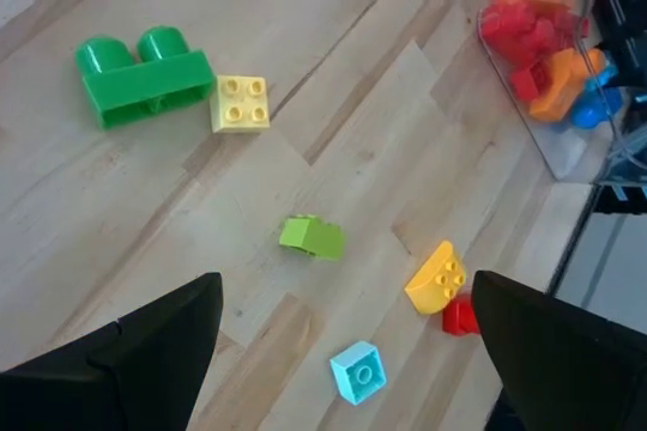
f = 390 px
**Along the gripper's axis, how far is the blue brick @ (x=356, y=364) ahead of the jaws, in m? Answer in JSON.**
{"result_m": 0.14}

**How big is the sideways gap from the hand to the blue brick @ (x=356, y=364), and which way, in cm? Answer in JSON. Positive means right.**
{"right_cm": 2}

